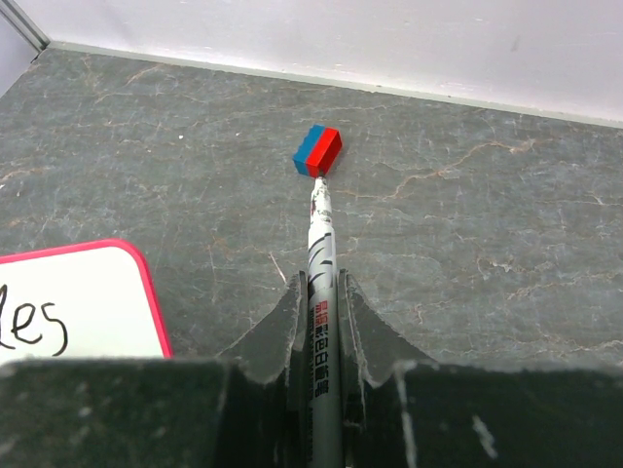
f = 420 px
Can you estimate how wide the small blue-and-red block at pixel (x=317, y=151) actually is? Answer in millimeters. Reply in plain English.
Measured across, the small blue-and-red block at pixel (x=317, y=151) comes to 48 mm.
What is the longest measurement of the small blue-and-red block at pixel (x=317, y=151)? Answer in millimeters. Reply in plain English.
The length of the small blue-and-red block at pixel (x=317, y=151) is about 74 mm.
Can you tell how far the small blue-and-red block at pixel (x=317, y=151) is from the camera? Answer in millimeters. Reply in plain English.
From where the picture was taken, the small blue-and-red block at pixel (x=317, y=151) is about 558 mm away.
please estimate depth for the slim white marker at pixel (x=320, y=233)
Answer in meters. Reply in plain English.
From the viewpoint of this photo, the slim white marker at pixel (x=320, y=233) is 0.154 m away.
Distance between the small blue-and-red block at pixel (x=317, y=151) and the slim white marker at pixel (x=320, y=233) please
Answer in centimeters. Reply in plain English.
Measured point to point, the small blue-and-red block at pixel (x=317, y=151) and the slim white marker at pixel (x=320, y=233) are 41.8 cm apart.
